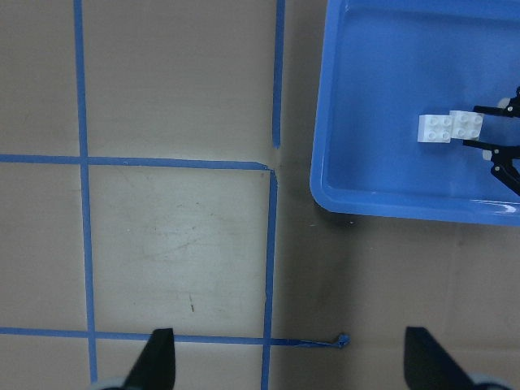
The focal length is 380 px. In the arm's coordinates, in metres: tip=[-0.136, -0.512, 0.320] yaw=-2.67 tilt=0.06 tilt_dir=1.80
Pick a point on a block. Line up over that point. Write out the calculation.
Block: pixel (434, 126)
Going straight down, the gripper lands at: (275, 198)
Offset right in the picture ≈ 0.185 m
Offset up in the picture ≈ 0.090 m
Picture right, in the arm's axes = (cos(yaw), sin(yaw)) = (cos(-2.67), sin(-2.67)) = (-0.891, -0.454)
Picture up, in the arm's axes = (-sin(yaw), cos(yaw)) = (0.454, -0.891)
Move = offset right × picture right + offset up × picture up = 0.185 × (-0.891, -0.454) + 0.090 × (0.454, -0.891) = (-0.124, -0.164) m
Goal = tip + move = (-0.136, -0.512) + (-0.124, -0.164) = (-0.260, -0.676) m
Length of the move = √((-0.124)² + (-0.164)²) = 0.206 m
Lined up already (within 0.02 m)? 0.206 ≥ 0.02, so no
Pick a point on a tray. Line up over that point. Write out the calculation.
Tray: pixel (401, 60)
Going straight down, the gripper lands at: (275, 198)
Offset right in the picture ≈ 0.150 m
Offset up in the picture ≈ 0.168 m
Picture right, in the arm's axes = (cos(yaw), sin(yaw)) = (cos(-2.67), sin(-2.67)) = (-0.891, -0.454)
Picture up, in the arm's axes = (-sin(yaw), cos(yaw)) = (0.454, -0.891)
Move = offset right × picture right + offset up × picture up = 0.150 × (-0.891, -0.454) + 0.168 × (0.454, -0.891) = (-0.057, -0.218) m
Goal = tip + move = (-0.136, -0.512) + (-0.057, -0.218) = (-0.193, -0.730) m
Length of the move = √((-0.057)² + (-0.218)²) = 0.225 m
Lined up already (within 0.02 m)? 0.225 ≥ 0.02, so no
